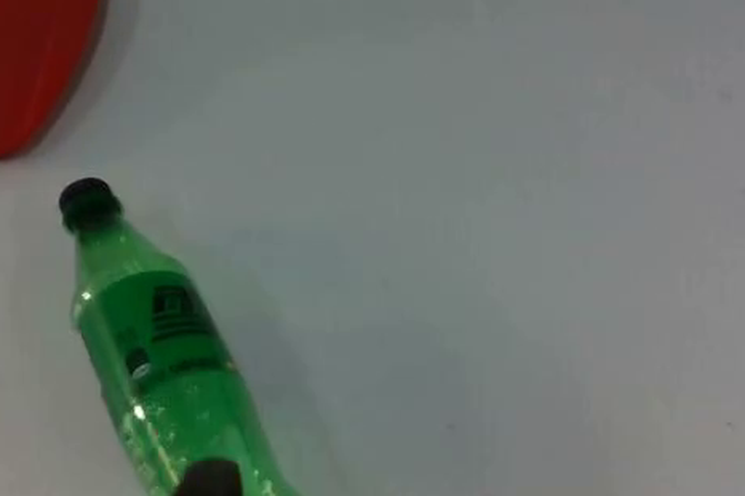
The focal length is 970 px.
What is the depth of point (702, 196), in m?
0.522
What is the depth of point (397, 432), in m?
0.450
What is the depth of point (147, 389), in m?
0.406
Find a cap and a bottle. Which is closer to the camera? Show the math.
Cap: pixel (88, 202), depth ≈ 48.8 cm
Bottle: pixel (175, 391), depth ≈ 40.2 cm
Compare the depths: 40.2 < 48.8
Closer to the camera: bottle
